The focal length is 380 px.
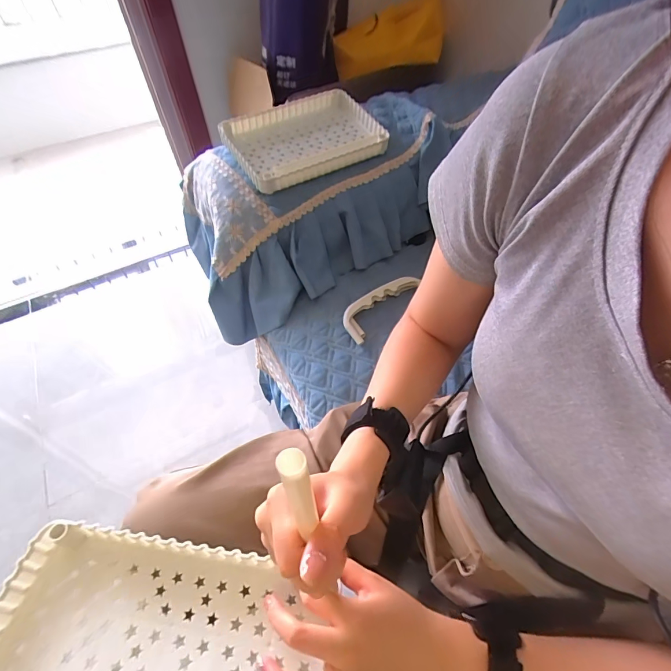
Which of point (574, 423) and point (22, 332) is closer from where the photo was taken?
point (574, 423)

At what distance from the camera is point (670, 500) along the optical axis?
0.19 m

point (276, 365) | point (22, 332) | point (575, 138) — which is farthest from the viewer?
point (22, 332)

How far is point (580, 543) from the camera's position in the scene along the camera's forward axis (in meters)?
0.29

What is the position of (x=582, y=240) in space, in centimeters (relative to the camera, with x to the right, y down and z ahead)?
(12.8, -4.9, 19.7)

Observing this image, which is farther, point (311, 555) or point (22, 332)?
point (22, 332)

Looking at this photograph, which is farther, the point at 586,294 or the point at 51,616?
the point at 51,616

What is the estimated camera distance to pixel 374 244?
798 millimetres

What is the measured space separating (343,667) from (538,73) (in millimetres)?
390

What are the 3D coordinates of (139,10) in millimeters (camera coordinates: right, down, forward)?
(-571, -948, 1113)

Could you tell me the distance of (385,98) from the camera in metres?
0.90

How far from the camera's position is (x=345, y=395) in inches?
24.70

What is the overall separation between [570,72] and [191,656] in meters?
0.47

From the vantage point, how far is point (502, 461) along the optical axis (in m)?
0.33

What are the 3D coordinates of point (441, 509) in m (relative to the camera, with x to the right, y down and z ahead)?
(0.117, 0.192, 0.420)

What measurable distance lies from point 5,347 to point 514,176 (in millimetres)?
1756

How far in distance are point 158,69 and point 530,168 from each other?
1455 millimetres

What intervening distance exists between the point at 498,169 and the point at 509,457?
23.0 cm

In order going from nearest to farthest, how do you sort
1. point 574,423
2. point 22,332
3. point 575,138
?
1. point 575,138
2. point 574,423
3. point 22,332

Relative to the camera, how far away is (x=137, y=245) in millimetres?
2009

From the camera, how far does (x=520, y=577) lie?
34.0cm

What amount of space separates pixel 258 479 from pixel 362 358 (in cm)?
29.2

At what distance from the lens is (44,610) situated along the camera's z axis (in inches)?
13.12
